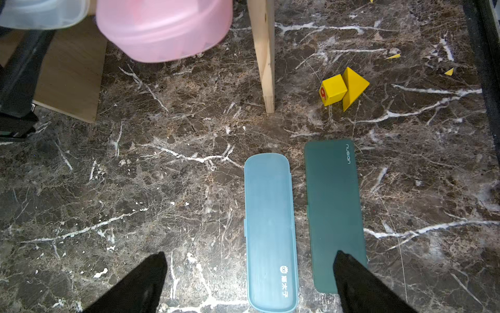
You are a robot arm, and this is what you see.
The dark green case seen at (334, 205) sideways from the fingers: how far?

Looks like 12.2 cm to the right.

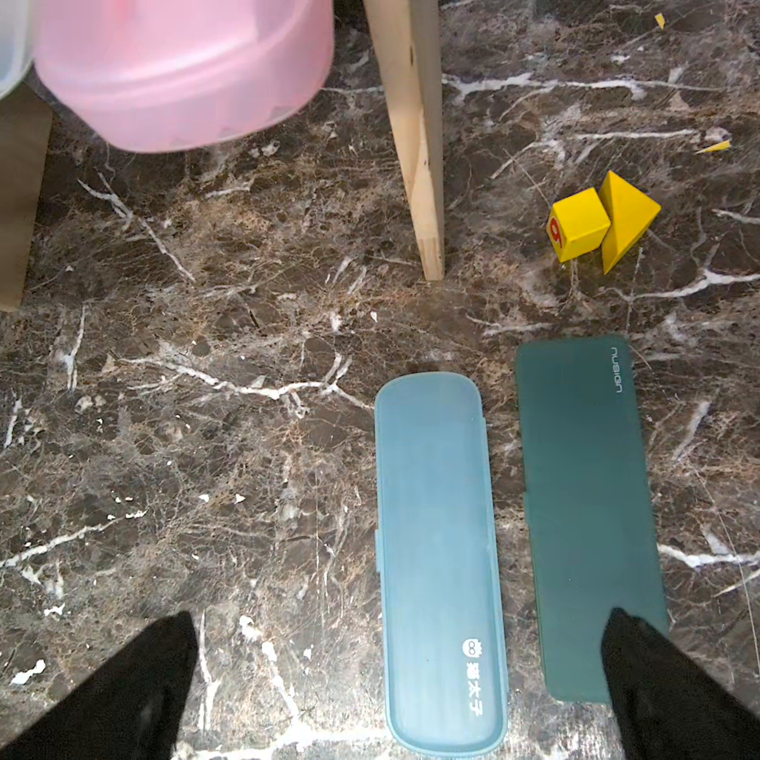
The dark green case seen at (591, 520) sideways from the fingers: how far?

Looks like 11.7 cm to the right.

